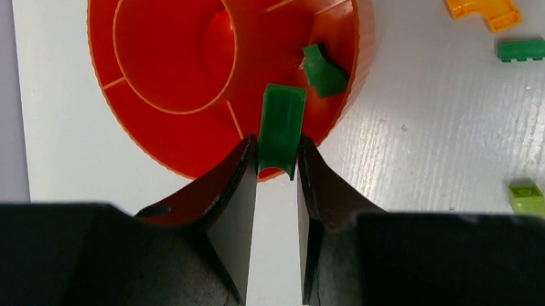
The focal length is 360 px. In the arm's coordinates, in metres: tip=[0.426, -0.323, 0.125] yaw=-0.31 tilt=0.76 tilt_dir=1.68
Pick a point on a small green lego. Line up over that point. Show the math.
Small green lego: at (527, 198)
Where the gripper would land: (277, 142)
Offset right in the picture ≈ 0.117 m
Offset up in the picture ≈ -0.051 m
Picture right, in the arm's axes = (cos(yaw), sin(yaw)) = (cos(-0.31), sin(-0.31)) = (0.952, -0.305)
Picture up, in the arm's axes = (-sin(yaw), cos(yaw)) = (0.305, 0.952)
Move = offset right × picture right + offset up × picture up = 0.117 × (0.952, -0.305) + (-0.051) × (0.305, 0.952) = (0.096, -0.084) m
New position = tip + move = (0.426, -0.323) + (0.096, -0.084) = (0.522, -0.407) m
Length of the move = √(0.096² + (-0.084)²) = 0.128 m
Lined up before the move (within 0.02 m)? 0.128 ≥ 0.02, so no
